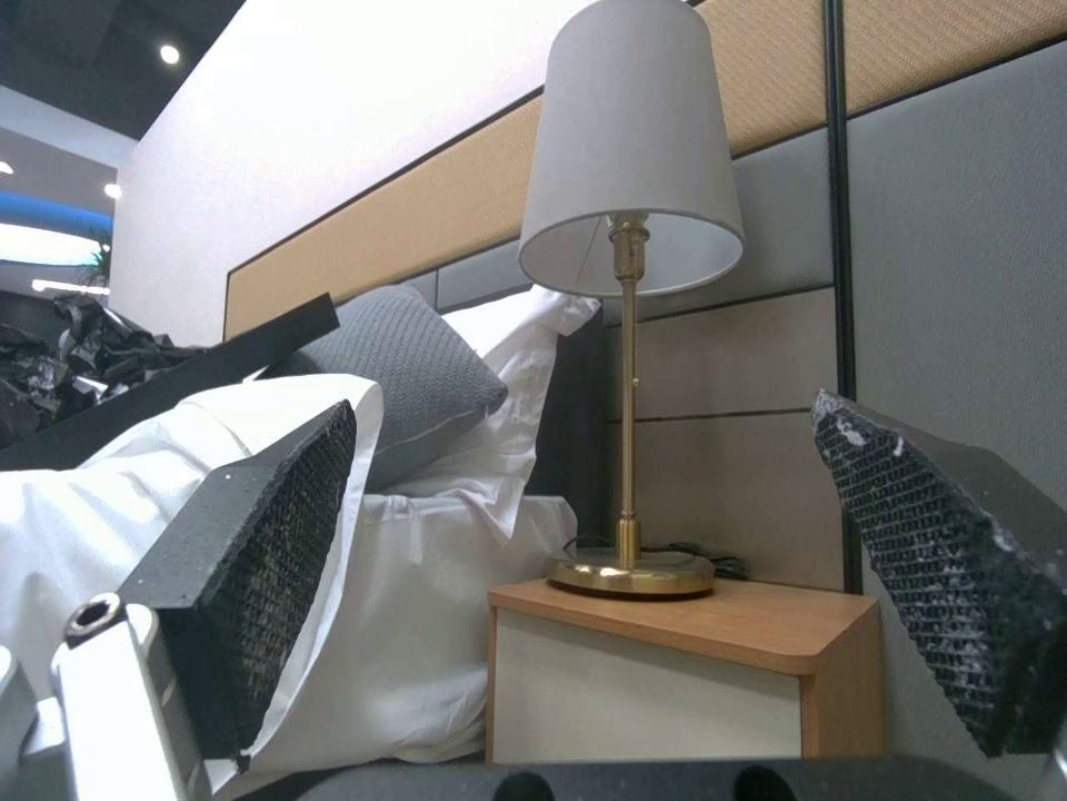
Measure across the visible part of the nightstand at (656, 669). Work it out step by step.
Physical size ≈ 44.6 cm
Edges: (488, 673), (881, 664)
Apparent size = √((881 - 488)² + (673 - 664)²) = 393 px
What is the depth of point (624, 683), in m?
0.535
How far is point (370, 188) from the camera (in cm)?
150.5
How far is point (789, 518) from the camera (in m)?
0.710
